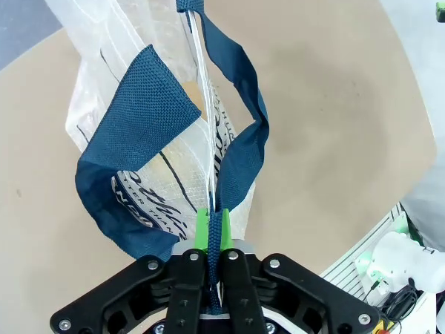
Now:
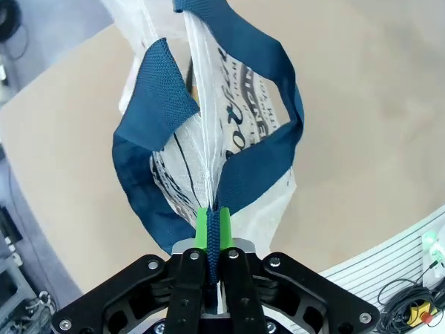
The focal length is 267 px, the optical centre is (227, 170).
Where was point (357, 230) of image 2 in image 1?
hidden
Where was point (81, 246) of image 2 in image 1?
out of view
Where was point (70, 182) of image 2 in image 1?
out of view
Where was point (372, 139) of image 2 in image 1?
[256, 188]
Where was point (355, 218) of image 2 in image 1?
hidden
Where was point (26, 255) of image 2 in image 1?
out of view
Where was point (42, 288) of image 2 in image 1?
out of view
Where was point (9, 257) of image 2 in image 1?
out of view
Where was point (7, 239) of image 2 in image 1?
out of view
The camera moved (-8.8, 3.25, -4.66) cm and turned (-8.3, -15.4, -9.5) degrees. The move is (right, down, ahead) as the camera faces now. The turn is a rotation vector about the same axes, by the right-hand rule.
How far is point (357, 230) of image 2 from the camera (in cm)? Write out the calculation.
Match in image 1: hidden, so can't triangulate
Depth by eye ≈ 36.1 cm
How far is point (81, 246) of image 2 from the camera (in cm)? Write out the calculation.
Match in image 1: out of view, so can't triangulate
Depth by eye ≈ 42.3 cm
